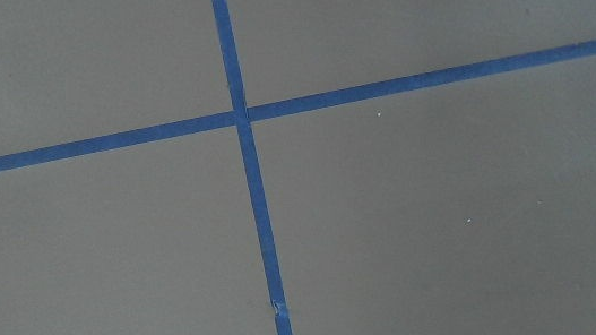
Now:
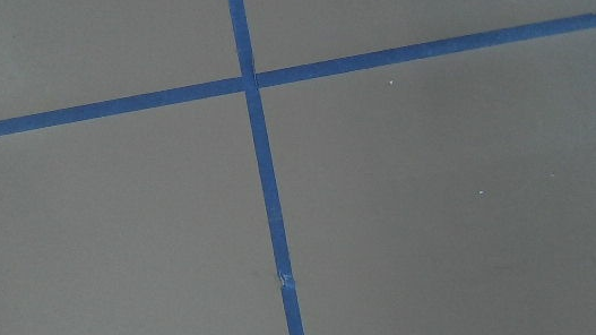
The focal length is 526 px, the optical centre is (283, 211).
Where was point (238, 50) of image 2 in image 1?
[229, 85]
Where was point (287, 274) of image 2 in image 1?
[280, 302]
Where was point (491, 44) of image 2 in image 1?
[476, 76]
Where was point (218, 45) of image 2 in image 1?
[210, 81]
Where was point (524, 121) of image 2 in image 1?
[510, 150]
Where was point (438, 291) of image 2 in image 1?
[428, 317]
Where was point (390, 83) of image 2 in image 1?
[379, 115]
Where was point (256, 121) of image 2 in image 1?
[248, 154]
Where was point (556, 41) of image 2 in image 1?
[540, 72]
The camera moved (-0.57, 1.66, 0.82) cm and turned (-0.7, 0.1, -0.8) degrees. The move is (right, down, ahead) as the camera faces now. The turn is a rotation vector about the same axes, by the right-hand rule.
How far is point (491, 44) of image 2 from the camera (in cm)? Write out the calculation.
Match in image 1: (476, 76)
Lens distortion: small
Corrected for the turn = (476, 76) rotated by (0.7, -0.1, 0.8) degrees = (477, 72)
Shift in y = 72 - 44 = 28 px
Pixels from centre = 72 - 211 = -139 px
Depth = (focal length × move down - pixels from centre × move ahead) / shift = (526 × 1.66 - (-139) × 0.82) / 28 = (873.16 - (-113.98)) / 28 = 987.14 / 28 = 35.3 cm
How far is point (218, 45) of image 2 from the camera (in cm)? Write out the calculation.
Match in image 1: (210, 81)
Lens distortion: small
Corrected for the turn = (210, 81) rotated by (0.7, -0.1, 0.8) degrees = (211, 73)
Shift in y = 73 - 45 = 28 px
Pixels from centre = 73 - 211 = -138 px
Depth = (focal length × move down - pixels from centre × move ahead) / shift = (526 × 1.66 - (-138) × 0.82) / 28 = (873.16 - (-113.16)) / 28 = 986.32 / 28 = 35.2 cm
